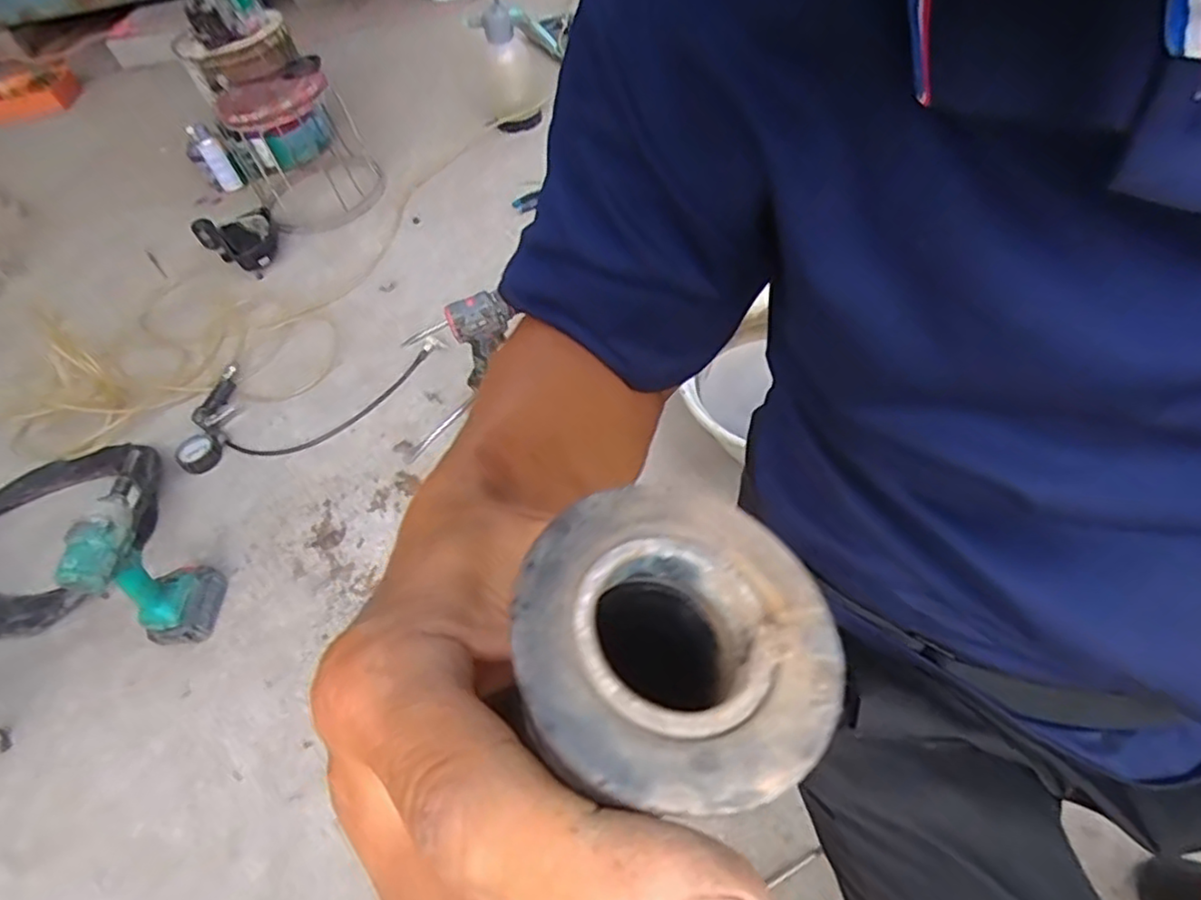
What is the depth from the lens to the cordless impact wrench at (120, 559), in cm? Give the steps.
Edges: (75, 524), (213, 631)
True size across the line of sight ~ 24.7 cm
Apparent size = sqrt((213 - 75)**2 + (631 - 524)**2) = 175 px
Focal length ~ 660 px
Distance = focal length * true size / apparent size = 660 * 24.7 / 175 = 93.2 cm
